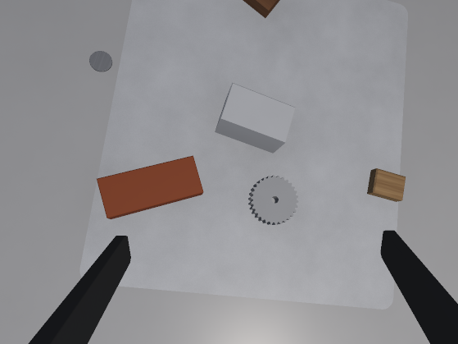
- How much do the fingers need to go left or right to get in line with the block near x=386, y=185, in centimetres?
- Right: 12.7 centimetres
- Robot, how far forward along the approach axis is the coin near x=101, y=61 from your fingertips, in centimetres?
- Approximately 22.0 centimetres
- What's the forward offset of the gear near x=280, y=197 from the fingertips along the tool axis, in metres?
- Approximately 0.182 metres
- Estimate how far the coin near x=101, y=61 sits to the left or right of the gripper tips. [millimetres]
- Left: 132 millimetres
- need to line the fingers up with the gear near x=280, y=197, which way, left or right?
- Right
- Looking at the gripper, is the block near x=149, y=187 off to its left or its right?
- Left
